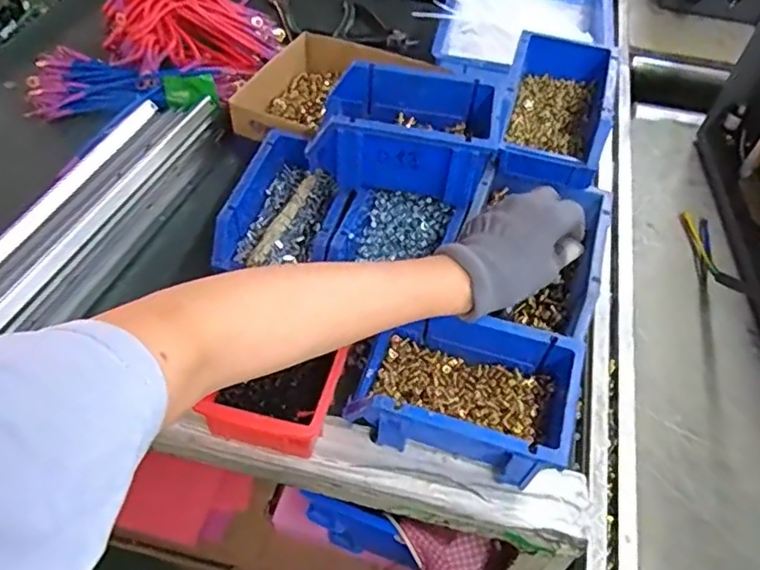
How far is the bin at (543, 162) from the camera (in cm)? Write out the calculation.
Opposite edges: (556, 38), (556, 187)
True span ≈ 14.6 cm
Span in pixels = 187 - 38 = 149 px
Focal length ≈ 600 px
Depth = focal length * true span / span in pixels = 600 * 14.6 / 149 = 58.8 cm
